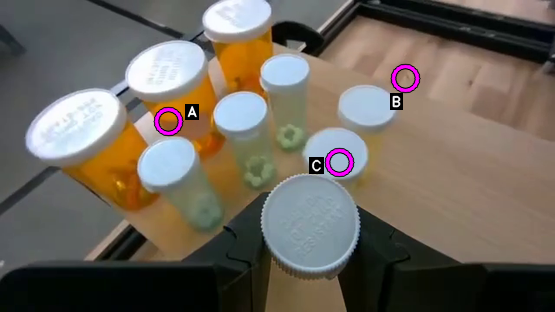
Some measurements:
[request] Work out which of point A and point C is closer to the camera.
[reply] point C
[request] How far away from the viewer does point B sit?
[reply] ~431 millimeters
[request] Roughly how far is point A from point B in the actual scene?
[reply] ~386 millimeters
